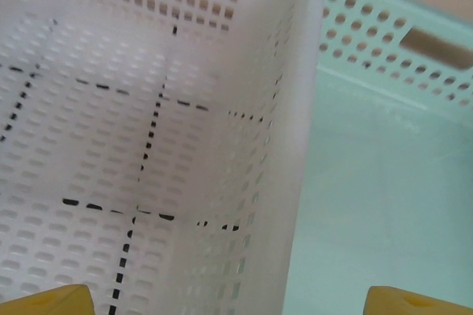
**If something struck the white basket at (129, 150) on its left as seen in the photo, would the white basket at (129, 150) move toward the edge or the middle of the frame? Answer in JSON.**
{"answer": "the middle"}

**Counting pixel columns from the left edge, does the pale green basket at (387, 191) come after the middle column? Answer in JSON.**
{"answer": "yes"}

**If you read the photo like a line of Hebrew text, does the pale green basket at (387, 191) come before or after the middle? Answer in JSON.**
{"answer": "before"}

